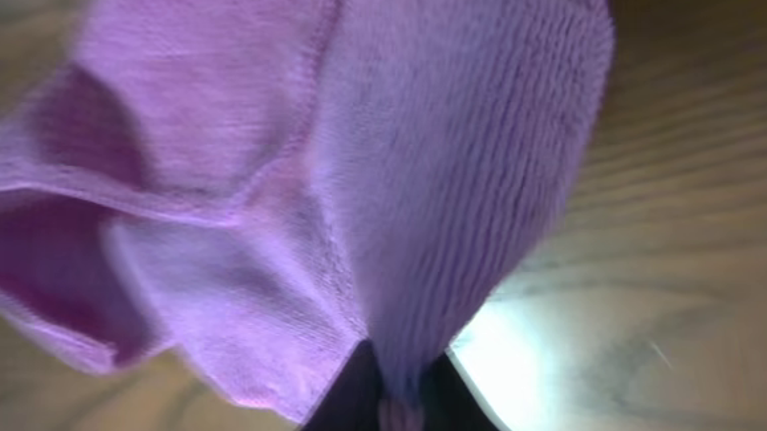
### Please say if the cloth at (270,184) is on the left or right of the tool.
Left.

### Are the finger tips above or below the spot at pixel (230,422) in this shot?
Above.

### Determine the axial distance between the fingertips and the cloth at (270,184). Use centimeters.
6.7 cm.

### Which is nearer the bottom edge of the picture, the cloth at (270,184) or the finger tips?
The finger tips.

